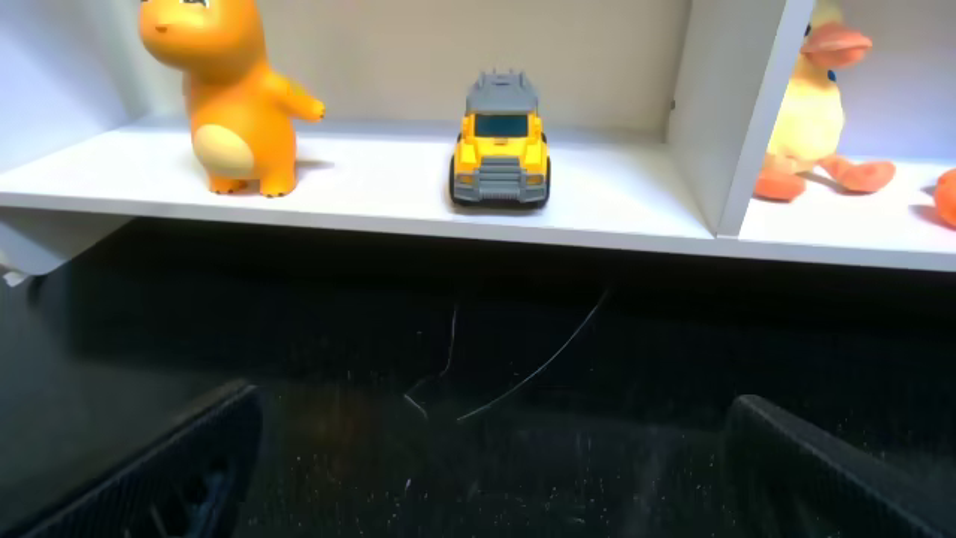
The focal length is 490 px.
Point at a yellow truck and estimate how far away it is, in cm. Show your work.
Position in the image: (501, 138)
Opposite edges: (459, 136), (546, 139)
Span in the image = sqrt((546 - 459)**2 + (139 - 136)**2) = 87 px
Physical span ~ 5.2 cm
Distance = focal length * physical span / span in the image = 490 * 5.2 / 87 = 29.3 cm
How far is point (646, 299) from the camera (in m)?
0.378
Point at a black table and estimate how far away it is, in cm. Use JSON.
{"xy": [450, 375], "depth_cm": 31.4}
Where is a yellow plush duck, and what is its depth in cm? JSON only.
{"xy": [822, 105], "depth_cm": 31.6}
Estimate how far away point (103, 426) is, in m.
0.285
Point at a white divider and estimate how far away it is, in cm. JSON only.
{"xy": [732, 105], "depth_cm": 27.1}
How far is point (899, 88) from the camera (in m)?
0.356
